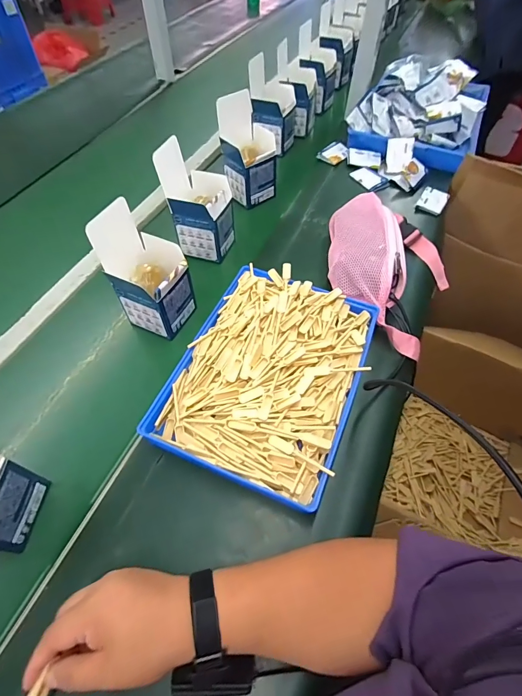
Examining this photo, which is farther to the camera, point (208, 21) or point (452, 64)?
point (208, 21)

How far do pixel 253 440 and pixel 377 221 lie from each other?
0.440 metres

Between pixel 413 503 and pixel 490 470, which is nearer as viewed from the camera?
pixel 413 503

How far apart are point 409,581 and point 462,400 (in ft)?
2.803

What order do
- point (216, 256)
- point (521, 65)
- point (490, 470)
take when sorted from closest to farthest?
point (216, 256) → point (490, 470) → point (521, 65)

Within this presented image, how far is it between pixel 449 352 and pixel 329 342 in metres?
0.620

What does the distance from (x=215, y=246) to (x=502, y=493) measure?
2.920ft

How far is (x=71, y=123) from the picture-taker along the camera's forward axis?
1072mm

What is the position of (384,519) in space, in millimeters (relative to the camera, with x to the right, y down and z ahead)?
(205, 285, 595)

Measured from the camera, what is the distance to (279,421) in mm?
455

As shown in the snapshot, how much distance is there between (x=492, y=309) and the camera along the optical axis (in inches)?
41.88

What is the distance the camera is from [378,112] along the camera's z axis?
0.835 metres

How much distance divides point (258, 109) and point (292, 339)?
623mm

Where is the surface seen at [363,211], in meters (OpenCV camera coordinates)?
(0.187, -0.251, 0.658)

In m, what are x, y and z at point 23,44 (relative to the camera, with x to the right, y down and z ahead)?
(-1.257, -1.608, 1.902)

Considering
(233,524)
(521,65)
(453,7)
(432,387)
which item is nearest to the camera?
(233,524)

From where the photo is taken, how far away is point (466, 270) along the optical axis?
3.288 feet

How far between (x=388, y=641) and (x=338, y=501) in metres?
0.150

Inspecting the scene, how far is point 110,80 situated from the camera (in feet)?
3.717

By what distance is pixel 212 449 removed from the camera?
44.7 cm

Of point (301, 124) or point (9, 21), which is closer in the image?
point (301, 124)

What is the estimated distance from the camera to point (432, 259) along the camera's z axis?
26.30 inches

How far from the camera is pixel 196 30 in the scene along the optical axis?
142.4 cm
